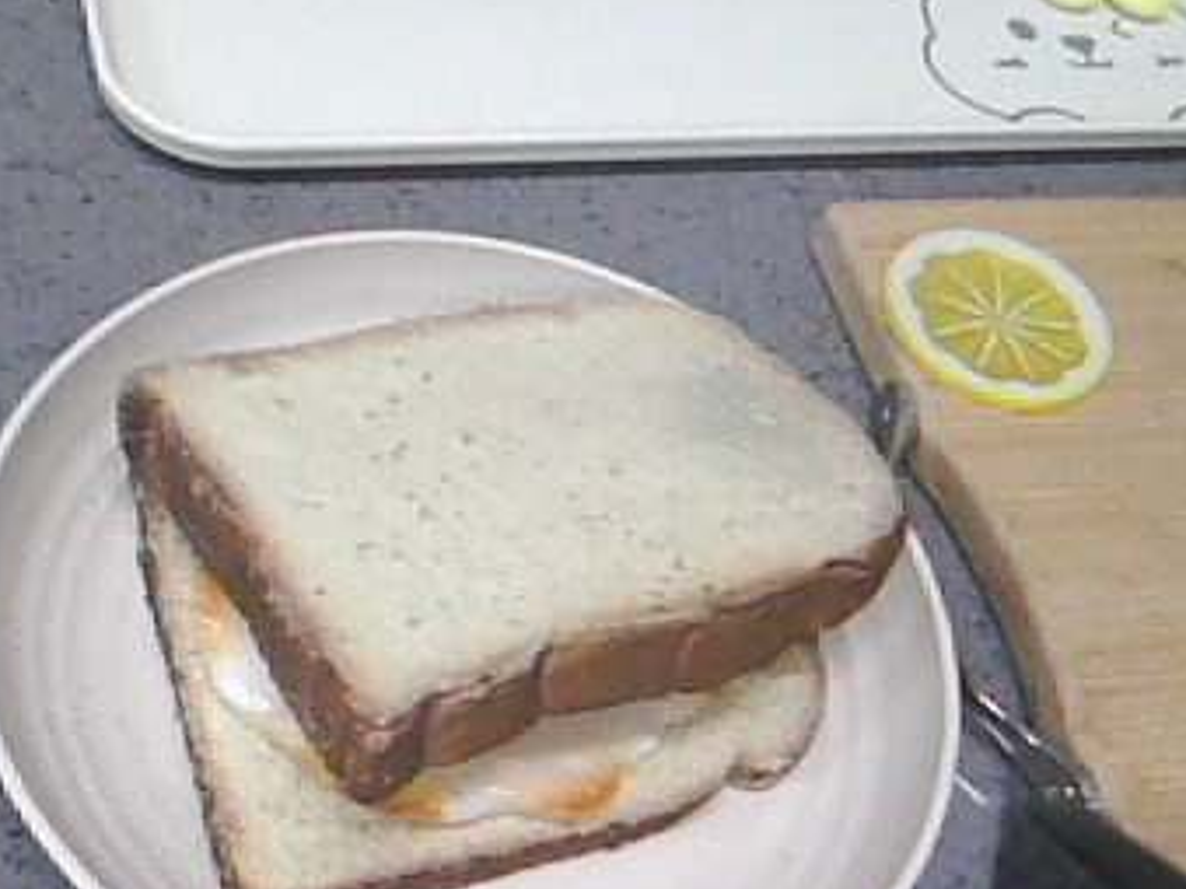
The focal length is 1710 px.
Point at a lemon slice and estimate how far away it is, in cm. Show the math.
Position in the image: (995, 320)
Endpoints: (887, 266), (1103, 374)
Size in the image = √((1103 − 887)² + (374 − 266)²) = 241 px
True size ≈ 6.0 cm
Depth = focal length × true size ÷ size in the image = 1710 × 6.0 ÷ 241 = 42.6 cm
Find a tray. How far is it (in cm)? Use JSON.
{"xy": [575, 1], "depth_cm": 50.6}
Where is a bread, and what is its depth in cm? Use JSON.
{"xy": [505, 505], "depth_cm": 32.0}
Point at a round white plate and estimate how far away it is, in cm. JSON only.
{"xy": [54, 635], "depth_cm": 33.7}
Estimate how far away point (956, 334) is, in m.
0.422
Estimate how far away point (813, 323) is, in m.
0.442
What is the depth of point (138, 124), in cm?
42.7
